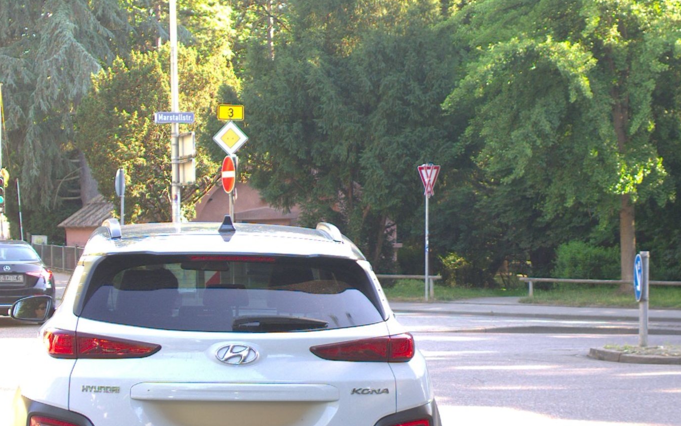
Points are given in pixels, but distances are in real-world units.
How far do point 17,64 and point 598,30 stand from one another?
35.3 m

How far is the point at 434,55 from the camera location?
40.5 meters

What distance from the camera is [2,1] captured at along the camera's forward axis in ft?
221

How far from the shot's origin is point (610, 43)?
132ft

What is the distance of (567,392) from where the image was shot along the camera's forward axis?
1716 centimetres

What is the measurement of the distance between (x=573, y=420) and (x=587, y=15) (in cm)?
2593

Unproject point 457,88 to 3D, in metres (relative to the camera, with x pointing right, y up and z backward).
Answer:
(2.74, 2.90, -40.18)

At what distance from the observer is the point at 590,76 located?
1442 inches

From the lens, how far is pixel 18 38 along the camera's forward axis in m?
68.5

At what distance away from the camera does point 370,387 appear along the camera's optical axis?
642cm

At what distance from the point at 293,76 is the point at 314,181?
11.6 feet

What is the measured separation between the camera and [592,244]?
55.8 m

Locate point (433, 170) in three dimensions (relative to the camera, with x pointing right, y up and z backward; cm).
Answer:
(211, 96, -3885)

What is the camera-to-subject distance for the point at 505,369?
19.7 metres

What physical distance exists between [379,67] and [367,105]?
1092 millimetres

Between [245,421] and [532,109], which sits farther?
[532,109]

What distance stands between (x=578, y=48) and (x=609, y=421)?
77.1 feet

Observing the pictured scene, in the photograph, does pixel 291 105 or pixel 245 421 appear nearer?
pixel 245 421

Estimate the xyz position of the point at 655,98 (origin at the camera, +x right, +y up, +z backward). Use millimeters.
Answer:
(7195, 2604, -39278)

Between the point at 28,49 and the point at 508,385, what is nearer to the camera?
the point at 508,385

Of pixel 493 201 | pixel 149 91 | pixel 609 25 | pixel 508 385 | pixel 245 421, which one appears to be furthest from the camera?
pixel 493 201

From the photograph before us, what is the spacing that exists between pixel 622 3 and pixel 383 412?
32.6 meters

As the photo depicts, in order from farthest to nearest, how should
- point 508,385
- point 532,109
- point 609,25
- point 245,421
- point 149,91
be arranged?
point 149,91 > point 532,109 > point 609,25 > point 508,385 > point 245,421
